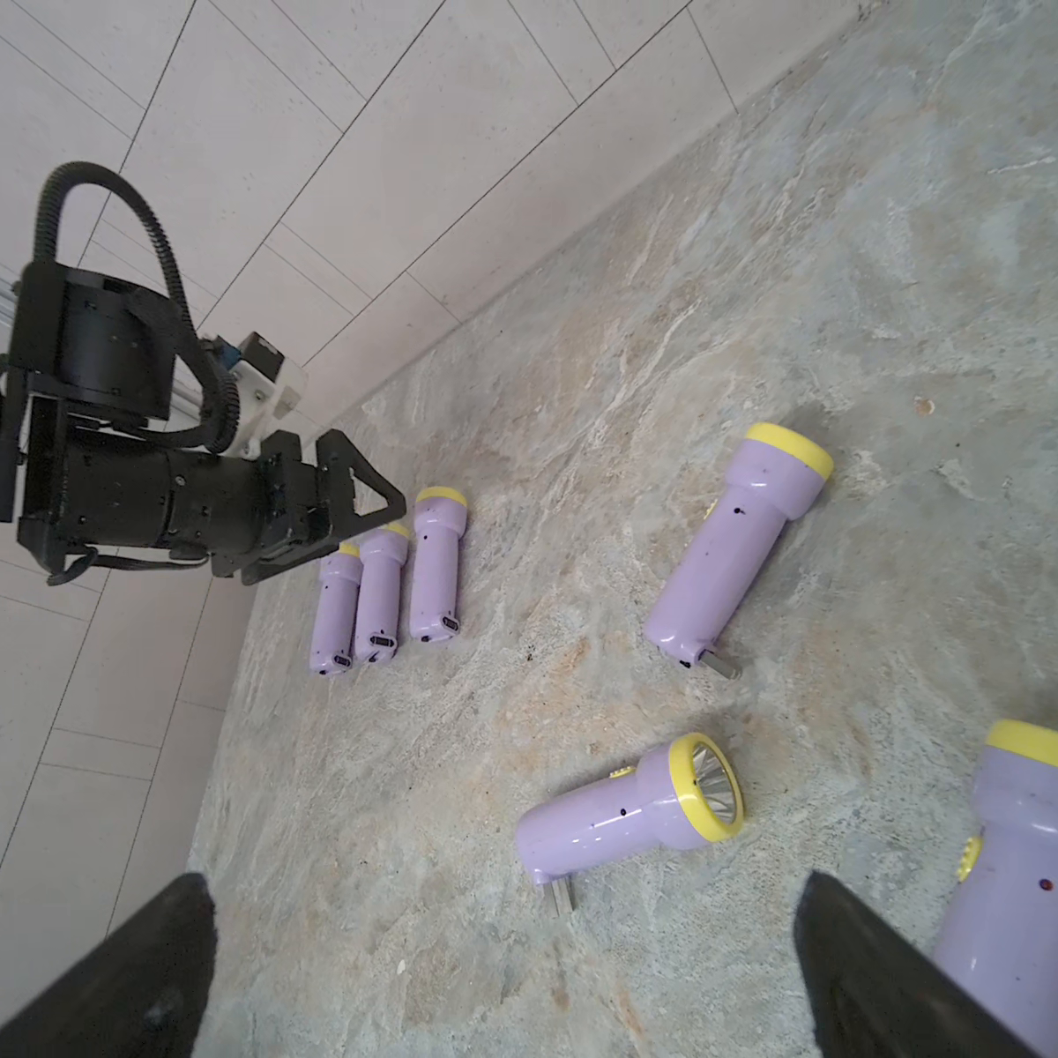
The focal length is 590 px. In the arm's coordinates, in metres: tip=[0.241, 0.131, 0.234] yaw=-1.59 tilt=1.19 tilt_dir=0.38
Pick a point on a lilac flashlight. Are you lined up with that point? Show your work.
Lilac flashlight: at (443, 509)
Going straight down, the gripper lands at: (905, 941)
Error right in the image ≈ -0.254 m
Error up in the image ≈ 0.306 m
Image right, in the arm's axes = (cos(yaw), sin(yaw)) = (cos(-1.59), sin(-1.59)) = (-0.019, -1.000)
Image up, in the arm's axes = (-sin(yaw), cos(yaw)) = (1.000, -0.019)
Move = error right × image right + error up × image up = -0.254 × (-0.019, -1.000) + 0.306 × (1.000, -0.019) = (0.311, 0.248) m
Goal = tip + move = (0.241, 0.131) + (0.311, 0.248) = (0.552, 0.379) m
Length of the move = √(0.311² + 0.248²) = 0.398 m
Lined up (within 0.02 m)? 0.398 ≥ 0.02, so no
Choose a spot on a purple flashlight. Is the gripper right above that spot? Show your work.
Purple flashlight: at (778, 475)
Going straight down, the gripper lands at: (905, 941)
Error right in the image ≈ 0.014 m (measured in the arm's xy plane; from this camera angle, the point appears left of the landing spot)
Error up in the image ≈ 0.184 m
Image right, in the arm's axes = (cos(yaw), sin(yaw)) = (cos(-1.59), sin(-1.59)) = (-0.019, -1.000)
Image up, in the arm's axes = (-sin(yaw), cos(yaw)) = (1.000, -0.019)
Move = error right × image right + error up × image up = 0.014 × (-0.019, -1.000) + 0.184 × (1.000, -0.019) = (0.184, -0.017) m
Goal = tip + move = (0.241, 0.131) + (0.184, -0.017) = (0.425, 0.114) m
Length of the move = √(0.184² + (-0.017)²) = 0.185 m
Lined up (within 0.02 m)? 0.185 ≥ 0.02, so no
